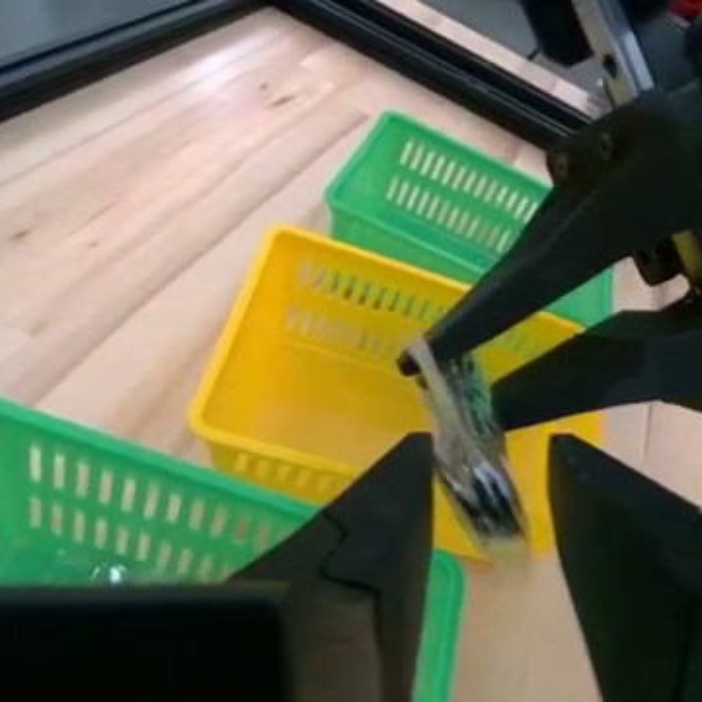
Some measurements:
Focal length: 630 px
How much does the wrist need to advance for the fingertips to be even with the green bin at (433, 205)?
approximately 12.1 in
Is the green bin at (433, 205) higher or lower than the gripper's aim point in the wrist camera, and by what distance?
0.4 in up
left or right to line up w/ the green bin at (433, 205)?
left
how far left-right is the yellow bin at (307, 406) relative to the hand
2.7 in to the left
